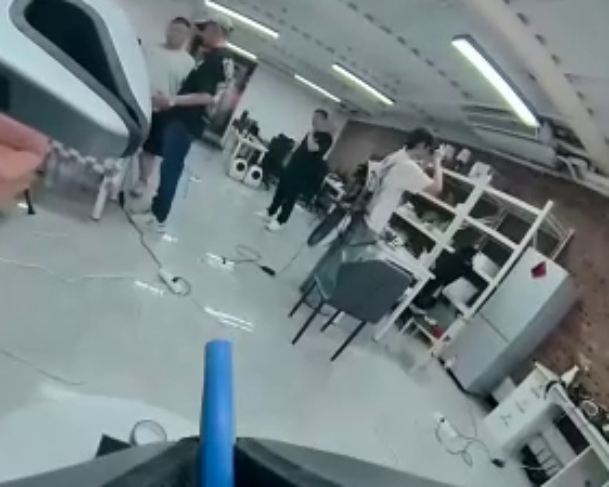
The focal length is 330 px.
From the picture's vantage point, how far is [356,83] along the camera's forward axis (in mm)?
7545

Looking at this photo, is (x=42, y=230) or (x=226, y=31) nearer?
(x=42, y=230)

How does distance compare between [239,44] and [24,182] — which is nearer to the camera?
[24,182]

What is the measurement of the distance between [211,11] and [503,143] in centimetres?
638.8

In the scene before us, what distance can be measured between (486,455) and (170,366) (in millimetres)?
3612

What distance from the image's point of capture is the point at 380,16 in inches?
192.97

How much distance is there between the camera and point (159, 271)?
2.82 meters

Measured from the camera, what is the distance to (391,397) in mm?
3221

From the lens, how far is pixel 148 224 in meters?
3.52

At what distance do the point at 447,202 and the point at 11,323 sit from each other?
279.23 inches

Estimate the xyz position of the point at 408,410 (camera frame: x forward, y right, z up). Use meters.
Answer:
(3.195, 1.129, -1.659)

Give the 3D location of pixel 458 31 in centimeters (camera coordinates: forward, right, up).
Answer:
(416.6, 221.2, 285.3)

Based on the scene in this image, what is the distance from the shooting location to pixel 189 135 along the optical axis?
315.1cm

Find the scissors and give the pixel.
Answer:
[215,457]

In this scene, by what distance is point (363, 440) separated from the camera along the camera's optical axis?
7.919 feet

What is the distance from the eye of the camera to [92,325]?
5.956 ft

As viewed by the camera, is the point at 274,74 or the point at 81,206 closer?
the point at 81,206

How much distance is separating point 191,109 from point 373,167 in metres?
1.96
